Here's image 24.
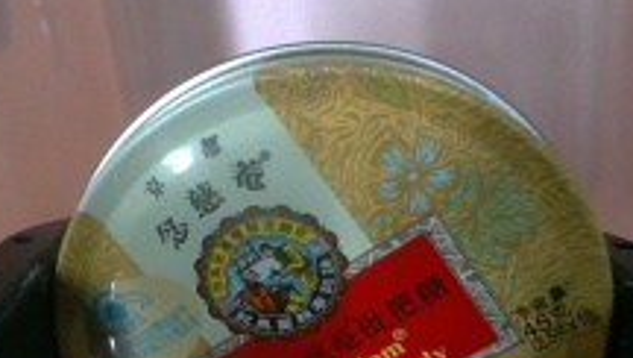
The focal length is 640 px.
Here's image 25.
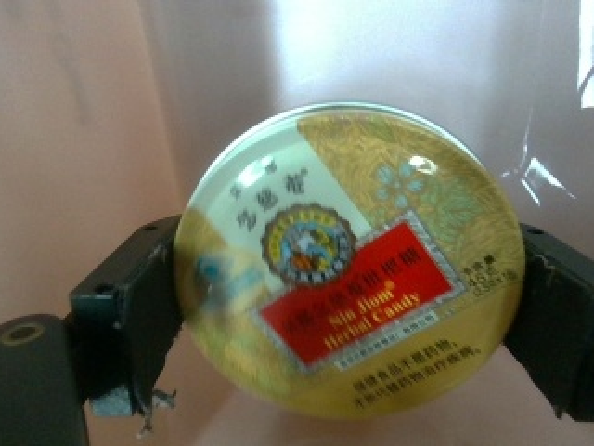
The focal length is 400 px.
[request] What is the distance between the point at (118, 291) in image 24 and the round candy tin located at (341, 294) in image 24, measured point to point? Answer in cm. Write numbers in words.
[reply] Three centimetres
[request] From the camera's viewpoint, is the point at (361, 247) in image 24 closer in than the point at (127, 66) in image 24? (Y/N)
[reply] Y
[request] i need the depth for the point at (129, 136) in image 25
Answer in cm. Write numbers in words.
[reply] Thirteen centimetres
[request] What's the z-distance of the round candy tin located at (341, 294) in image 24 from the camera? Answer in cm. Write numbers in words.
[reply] Eight centimetres
